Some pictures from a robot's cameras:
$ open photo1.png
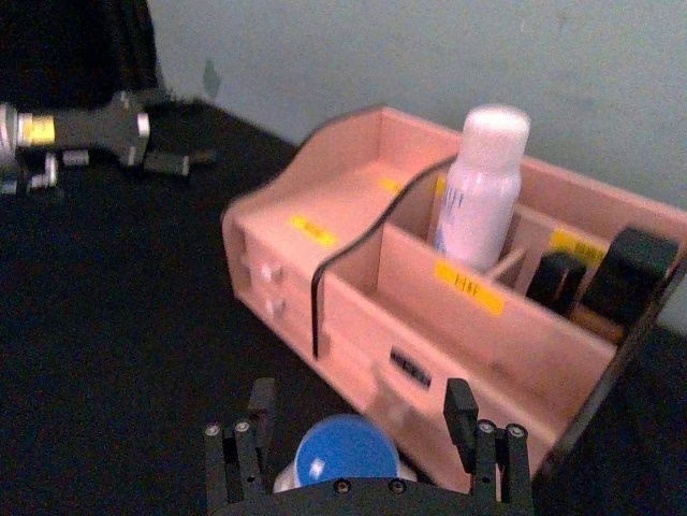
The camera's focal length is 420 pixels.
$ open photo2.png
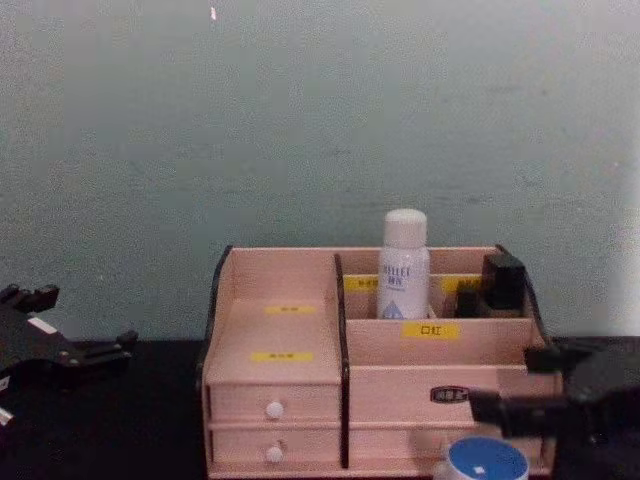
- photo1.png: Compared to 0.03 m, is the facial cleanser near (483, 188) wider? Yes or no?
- yes
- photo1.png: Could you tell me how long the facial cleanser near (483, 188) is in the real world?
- 0.096 m
